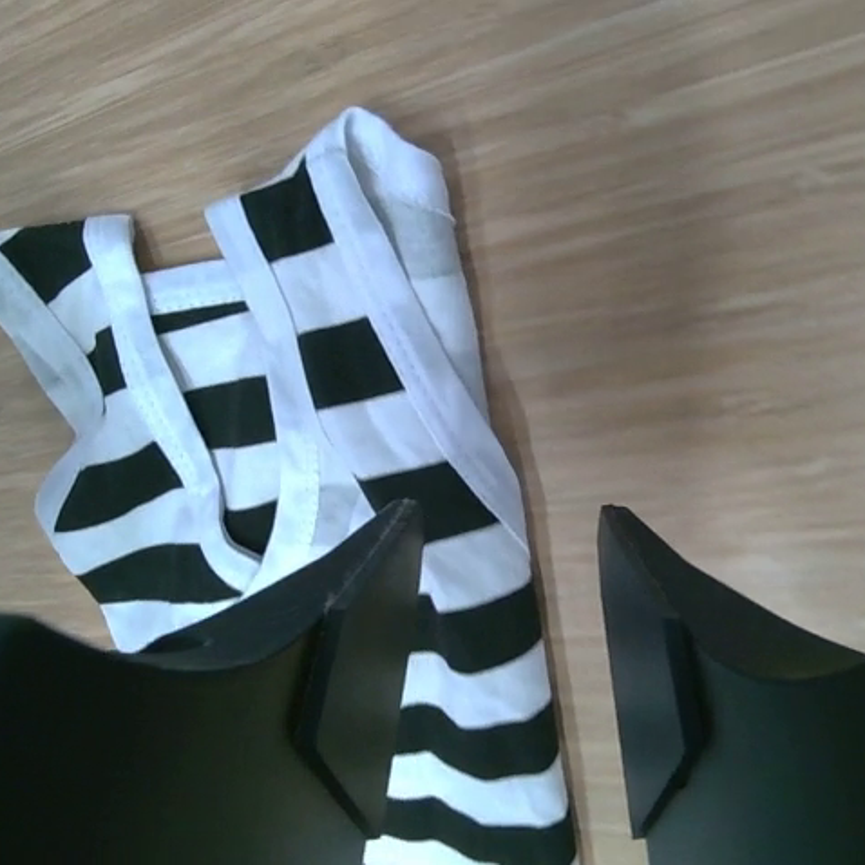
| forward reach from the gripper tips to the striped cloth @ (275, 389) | 5.2 cm |
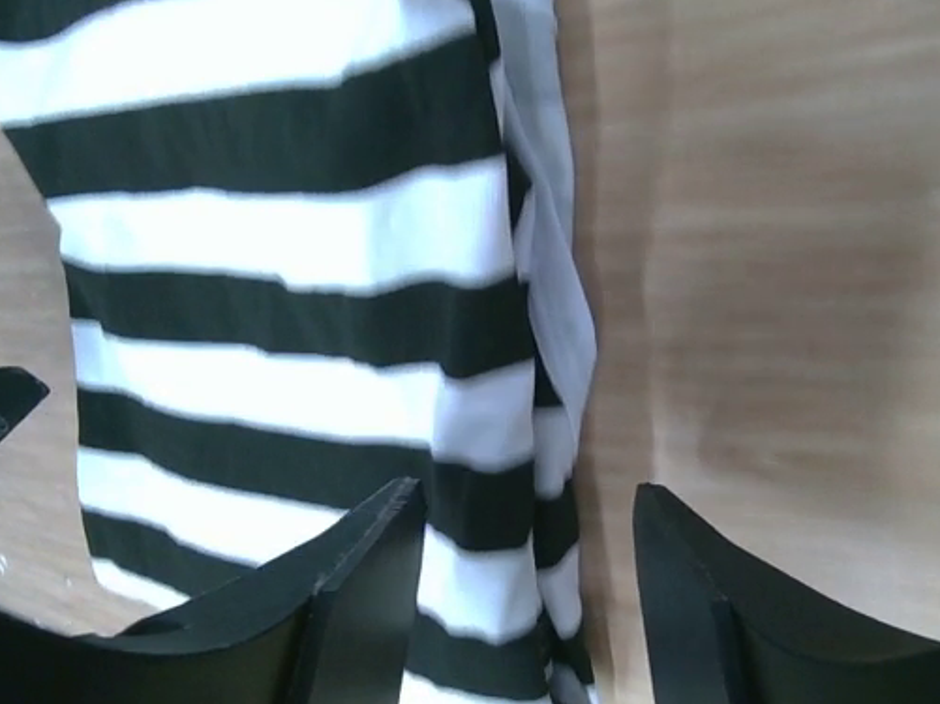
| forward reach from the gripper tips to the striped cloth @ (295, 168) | 4.8 cm |
